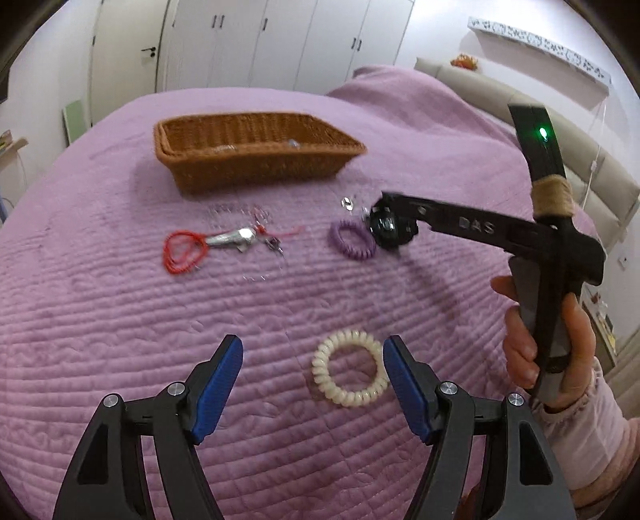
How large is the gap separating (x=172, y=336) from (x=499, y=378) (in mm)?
282

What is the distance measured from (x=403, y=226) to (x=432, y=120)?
3.633 feet

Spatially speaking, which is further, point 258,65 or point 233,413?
point 258,65

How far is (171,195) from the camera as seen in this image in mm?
245

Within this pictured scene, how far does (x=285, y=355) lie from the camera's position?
0.156 m

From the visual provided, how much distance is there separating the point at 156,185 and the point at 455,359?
379 mm

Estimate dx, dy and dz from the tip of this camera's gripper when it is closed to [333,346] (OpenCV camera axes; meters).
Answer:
(0.012, 0.014, 0.031)

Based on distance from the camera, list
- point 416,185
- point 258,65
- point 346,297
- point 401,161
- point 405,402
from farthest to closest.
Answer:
point 258,65
point 401,161
point 416,185
point 346,297
point 405,402

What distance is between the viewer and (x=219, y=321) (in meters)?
0.160

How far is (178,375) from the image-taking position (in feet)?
0.414

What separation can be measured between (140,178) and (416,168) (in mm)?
570

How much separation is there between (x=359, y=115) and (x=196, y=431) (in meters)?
1.188

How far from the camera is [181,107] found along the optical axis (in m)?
0.575

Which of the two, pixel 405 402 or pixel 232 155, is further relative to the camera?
pixel 232 155

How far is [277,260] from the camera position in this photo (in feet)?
0.697

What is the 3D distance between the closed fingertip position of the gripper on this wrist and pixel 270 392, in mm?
46

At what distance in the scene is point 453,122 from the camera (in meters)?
0.905

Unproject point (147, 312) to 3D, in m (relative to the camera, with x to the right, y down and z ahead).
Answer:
(-0.121, 0.028, 0.147)

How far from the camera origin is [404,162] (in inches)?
21.22

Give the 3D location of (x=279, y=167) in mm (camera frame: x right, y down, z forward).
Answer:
(-43, -131, 281)

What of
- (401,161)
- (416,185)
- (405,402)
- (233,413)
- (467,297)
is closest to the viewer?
(405,402)

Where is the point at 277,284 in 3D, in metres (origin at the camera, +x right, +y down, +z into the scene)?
(-0.030, 0.008, 0.194)

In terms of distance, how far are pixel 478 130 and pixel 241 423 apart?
4.456 feet

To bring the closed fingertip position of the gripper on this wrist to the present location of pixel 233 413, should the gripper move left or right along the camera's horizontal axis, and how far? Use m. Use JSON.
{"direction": "left", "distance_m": 0.048}

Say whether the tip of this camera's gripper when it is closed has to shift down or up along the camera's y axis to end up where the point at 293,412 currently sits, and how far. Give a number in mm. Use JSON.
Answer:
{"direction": "down", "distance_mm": 48}

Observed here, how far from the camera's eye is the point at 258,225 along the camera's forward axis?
0.782ft

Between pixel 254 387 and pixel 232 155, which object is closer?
pixel 254 387
